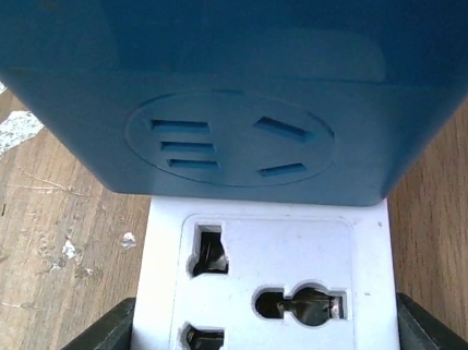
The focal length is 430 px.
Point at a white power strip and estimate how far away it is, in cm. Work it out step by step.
Position in the image: (265, 316)
Edges: (134, 315), (396, 315)
Apparent size = 396 - 134 = 262 px
Physical size ≈ 4.8 cm
Distance = focal length * physical size / apparent size = 430 * 4.8 / 262 = 7.9 cm
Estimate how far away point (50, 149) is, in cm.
12.8
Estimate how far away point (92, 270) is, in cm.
11.2
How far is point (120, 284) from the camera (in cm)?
11.1
